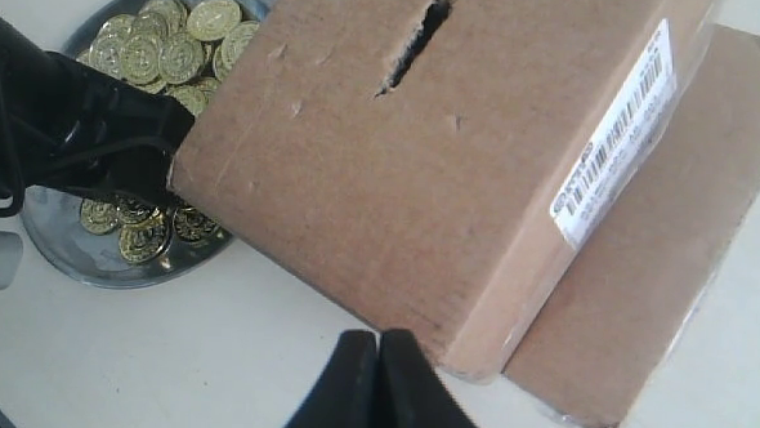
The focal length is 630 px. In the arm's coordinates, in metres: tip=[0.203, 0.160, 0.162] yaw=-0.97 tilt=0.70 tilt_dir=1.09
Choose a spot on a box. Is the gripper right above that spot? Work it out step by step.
Box: at (479, 174)
Where the gripper would land: (473, 368)
Offset right in the image ≈ 0.006 m
Offset up in the image ≈ 0.060 m
Image right, in the arm's axes = (cos(yaw), sin(yaw)) = (cos(-0.97), sin(-0.97)) = (0.565, -0.825)
Image up, in the arm's axes = (-sin(yaw), cos(yaw)) = (0.825, 0.565)
Move = offset right * image right + offset up * image up = 0.006 * (0.565, -0.825) + 0.060 * (0.825, 0.565) = (0.053, 0.029) m
Goal = tip + move = (0.203, 0.160) + (0.053, 0.029) = (0.256, 0.189) m
Distance to move = sqrt(0.053^2 + 0.029^2) = 0.060 m
Lined up (within 0.02 m)? 0.060 >= 0.02, so no
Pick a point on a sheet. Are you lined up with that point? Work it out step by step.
Sheet: at (660, 240)
Where the gripper would land: (473, 368)
Offset right in the image ≈ 0.065 m
Offset up in the image ≈ 0.055 m
Image right, in the arm's axes = (cos(yaw), sin(yaw)) = (cos(-0.97), sin(-0.97)) = (0.565, -0.825)
Image up, in the arm's axes = (-sin(yaw), cos(yaw)) = (0.825, 0.565)
Move = offset right * image right + offset up * image up = 0.065 * (0.565, -0.825) + 0.055 * (0.825, 0.565) = (0.082, -0.023) m
Goal = tip + move = (0.203, 0.160) + (0.082, -0.023) = (0.285, 0.137) m
Distance to move = sqrt(0.082^2 + (-0.023)^2) = 0.085 m
Lined up (within 0.02 m)? 0.085 >= 0.02, so no
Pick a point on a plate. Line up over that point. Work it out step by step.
Plate: at (54, 240)
Where the gripper would land: (473, 368)
Offset right in the image ≈ -0.267 m
Offset up in the image ≈ 0.070 m
Image right, in the arm's axes = (cos(yaw), sin(yaw)) = (cos(-0.97), sin(-0.97)) = (0.565, -0.825)
Image up, in the arm's axes = (-sin(yaw), cos(yaw)) = (0.825, 0.565)
Move = offset right * image right + offset up * image up = -0.267 * (0.565, -0.825) + 0.070 * (0.825, 0.565) = (-0.093, 0.260) m
Goal = tip + move = (0.203, 0.160) + (-0.093, 0.260) = (0.110, 0.420) m
Distance to move = sqrt((-0.093)^2 + 0.260^2) = 0.276 m
Lined up before moving (within 0.02 m)? 0.276 >= 0.02, so no
